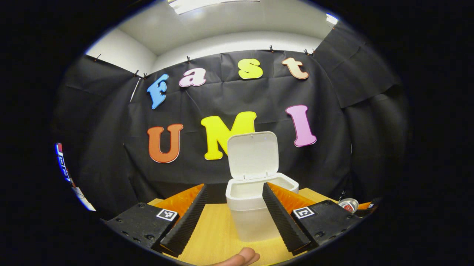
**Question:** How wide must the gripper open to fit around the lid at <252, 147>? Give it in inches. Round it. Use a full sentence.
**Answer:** The width of the lid at <252, 147> is 7 inches.

